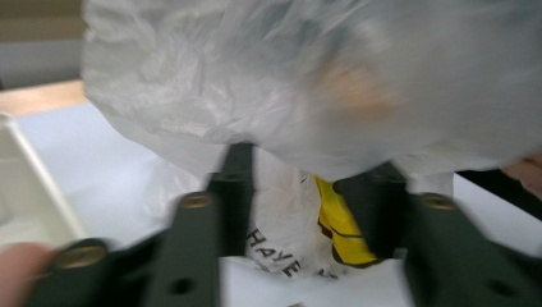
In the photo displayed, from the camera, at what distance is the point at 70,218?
0.430 ft

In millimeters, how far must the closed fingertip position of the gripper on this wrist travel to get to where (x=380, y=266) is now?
173

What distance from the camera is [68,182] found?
24.3cm

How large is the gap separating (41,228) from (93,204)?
0.039 meters

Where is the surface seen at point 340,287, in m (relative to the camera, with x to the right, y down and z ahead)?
(0.054, 0.104, 0.215)

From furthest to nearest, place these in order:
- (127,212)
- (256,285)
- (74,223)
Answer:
(127,212) → (256,285) → (74,223)

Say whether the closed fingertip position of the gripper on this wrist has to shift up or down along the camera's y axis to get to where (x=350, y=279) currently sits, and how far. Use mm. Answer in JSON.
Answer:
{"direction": "down", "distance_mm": 93}

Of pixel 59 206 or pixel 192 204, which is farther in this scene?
pixel 59 206

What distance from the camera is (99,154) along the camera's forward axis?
0.276 m

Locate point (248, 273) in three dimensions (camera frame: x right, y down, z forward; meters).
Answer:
(-0.017, 0.091, 0.210)

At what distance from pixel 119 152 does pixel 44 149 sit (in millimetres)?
67

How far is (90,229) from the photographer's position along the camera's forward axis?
0.702 feet

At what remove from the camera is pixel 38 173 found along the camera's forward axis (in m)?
0.147

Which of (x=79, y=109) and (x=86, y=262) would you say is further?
(x=79, y=109)

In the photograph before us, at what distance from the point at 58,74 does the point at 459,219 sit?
81.70 inches

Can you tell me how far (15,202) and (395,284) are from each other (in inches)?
11.61

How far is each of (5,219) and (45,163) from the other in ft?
0.224

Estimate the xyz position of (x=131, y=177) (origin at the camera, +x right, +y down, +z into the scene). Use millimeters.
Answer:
(-132, 22, 261)

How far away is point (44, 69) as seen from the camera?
1632 millimetres

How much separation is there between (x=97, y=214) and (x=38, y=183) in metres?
0.086

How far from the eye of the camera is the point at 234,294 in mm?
197

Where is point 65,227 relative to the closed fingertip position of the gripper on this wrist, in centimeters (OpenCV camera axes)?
(-10.8, 2.8, 1.8)

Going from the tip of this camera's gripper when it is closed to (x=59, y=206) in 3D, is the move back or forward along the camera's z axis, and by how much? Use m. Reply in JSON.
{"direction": "forward", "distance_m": 0.021}

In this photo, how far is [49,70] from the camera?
1.626m

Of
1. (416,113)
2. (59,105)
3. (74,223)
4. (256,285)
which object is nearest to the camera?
(416,113)

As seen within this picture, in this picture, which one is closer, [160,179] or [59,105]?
[160,179]

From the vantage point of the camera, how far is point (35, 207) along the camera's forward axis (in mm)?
194
